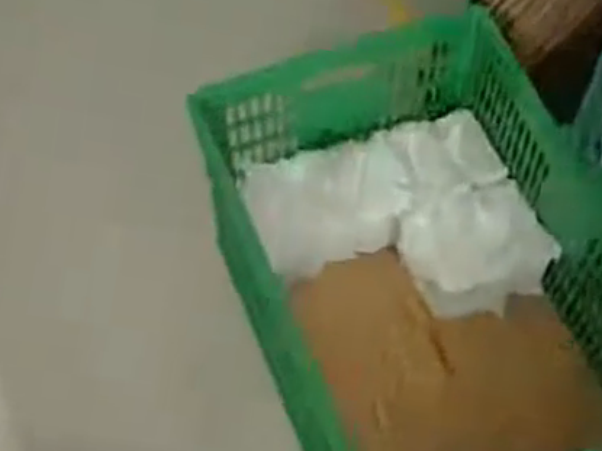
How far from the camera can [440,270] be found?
4.676 feet

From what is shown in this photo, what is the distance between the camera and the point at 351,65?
1.459 m

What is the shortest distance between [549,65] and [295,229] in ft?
1.506

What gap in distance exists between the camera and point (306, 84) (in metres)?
1.450

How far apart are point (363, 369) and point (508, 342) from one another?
0.737ft

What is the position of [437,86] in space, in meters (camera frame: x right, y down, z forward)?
(0.213, -0.216, 1.491)

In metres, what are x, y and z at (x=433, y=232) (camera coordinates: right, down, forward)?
(0.197, 0.011, 1.422)

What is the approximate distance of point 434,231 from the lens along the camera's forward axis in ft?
4.662

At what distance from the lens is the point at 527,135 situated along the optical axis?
138.5 cm

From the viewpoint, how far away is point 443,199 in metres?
1.410

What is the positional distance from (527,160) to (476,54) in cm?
18.3

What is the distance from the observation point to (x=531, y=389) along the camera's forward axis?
4.666 ft

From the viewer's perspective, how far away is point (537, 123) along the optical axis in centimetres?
134.2

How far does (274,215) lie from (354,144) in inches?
6.71

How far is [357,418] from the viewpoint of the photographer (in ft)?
4.848

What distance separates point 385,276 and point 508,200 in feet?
0.717

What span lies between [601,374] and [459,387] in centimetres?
20.6

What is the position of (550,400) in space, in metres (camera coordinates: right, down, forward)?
(0.371, 0.260, 1.416)
